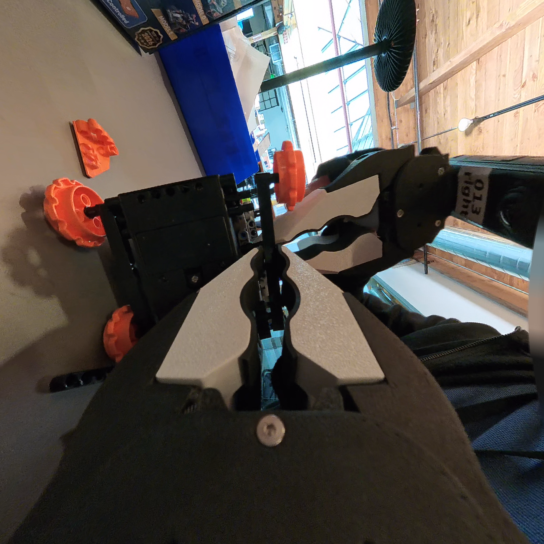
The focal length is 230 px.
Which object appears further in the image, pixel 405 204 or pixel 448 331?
pixel 448 331

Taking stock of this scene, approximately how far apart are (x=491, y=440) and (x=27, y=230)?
0.389 meters

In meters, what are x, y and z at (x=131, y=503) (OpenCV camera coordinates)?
(-0.024, 0.040, 0.040)

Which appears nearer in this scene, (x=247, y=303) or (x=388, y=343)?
(x=388, y=343)

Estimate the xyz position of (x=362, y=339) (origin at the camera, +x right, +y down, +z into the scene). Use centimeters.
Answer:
(3.0, 2.2, 7.5)

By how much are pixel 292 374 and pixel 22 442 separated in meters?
0.117

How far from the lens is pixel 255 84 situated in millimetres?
371

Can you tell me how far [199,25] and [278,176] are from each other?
0.977 ft

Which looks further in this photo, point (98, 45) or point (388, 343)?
point (98, 45)

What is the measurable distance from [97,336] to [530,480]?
34.1cm

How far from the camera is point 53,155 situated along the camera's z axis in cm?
13.9

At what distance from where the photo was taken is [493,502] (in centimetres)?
4.3

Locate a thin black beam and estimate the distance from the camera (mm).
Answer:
(266,212), 135 mm

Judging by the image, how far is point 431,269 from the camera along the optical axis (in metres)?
3.605

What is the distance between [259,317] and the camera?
15.0 centimetres

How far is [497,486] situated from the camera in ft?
0.612

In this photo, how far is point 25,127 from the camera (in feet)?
0.413

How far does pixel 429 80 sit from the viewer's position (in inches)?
107.47
